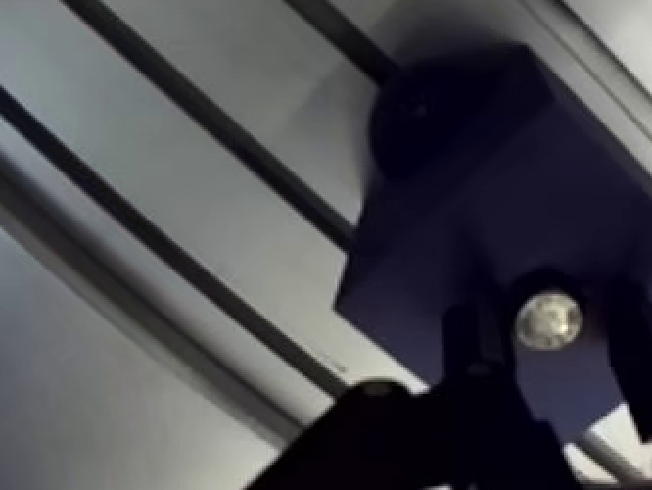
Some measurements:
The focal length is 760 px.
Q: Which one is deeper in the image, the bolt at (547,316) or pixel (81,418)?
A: Pixel (81,418)
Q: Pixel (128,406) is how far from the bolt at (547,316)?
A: Around 7.1 inches
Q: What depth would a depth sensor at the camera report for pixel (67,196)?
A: Around 10.5 inches
